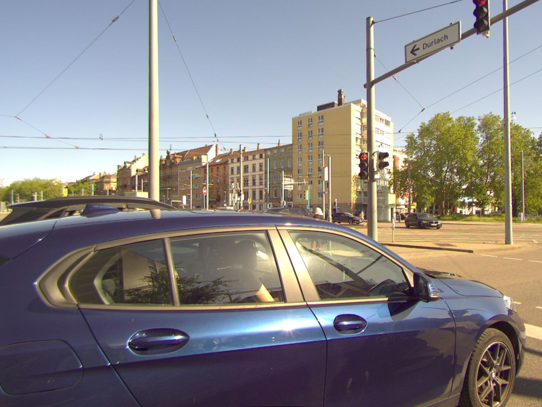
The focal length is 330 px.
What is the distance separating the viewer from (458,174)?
199 ft

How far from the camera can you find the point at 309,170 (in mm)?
74682

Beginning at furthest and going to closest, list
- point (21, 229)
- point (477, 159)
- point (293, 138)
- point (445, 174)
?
point (293, 138) > point (445, 174) > point (477, 159) > point (21, 229)

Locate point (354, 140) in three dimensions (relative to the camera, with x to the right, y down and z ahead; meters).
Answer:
(17.36, -12.53, 69.06)

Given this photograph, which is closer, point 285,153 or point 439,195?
point 439,195

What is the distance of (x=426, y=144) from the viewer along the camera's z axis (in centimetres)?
6562

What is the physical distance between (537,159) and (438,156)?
1883 cm

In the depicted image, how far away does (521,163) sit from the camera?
58633mm

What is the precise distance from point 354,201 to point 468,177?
21.7m

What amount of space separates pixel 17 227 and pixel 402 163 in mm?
73826

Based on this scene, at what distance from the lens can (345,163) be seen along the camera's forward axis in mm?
68122

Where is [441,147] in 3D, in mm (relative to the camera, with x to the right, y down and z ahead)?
(31094, -9801, 59995)

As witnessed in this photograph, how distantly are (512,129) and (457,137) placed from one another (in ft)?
54.7

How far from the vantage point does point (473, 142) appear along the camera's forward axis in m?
56.2

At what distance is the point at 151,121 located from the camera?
867 cm

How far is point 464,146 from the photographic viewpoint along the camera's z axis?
56339 mm

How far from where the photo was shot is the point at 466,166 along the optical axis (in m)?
60.1

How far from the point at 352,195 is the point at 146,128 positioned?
62.7m

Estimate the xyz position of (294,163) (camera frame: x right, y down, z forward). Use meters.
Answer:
(5.58, -8.95, 77.39)

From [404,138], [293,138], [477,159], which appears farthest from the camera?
[293,138]

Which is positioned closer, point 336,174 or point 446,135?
point 446,135

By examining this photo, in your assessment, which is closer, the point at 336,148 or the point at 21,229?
the point at 21,229

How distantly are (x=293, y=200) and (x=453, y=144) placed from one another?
3463 centimetres
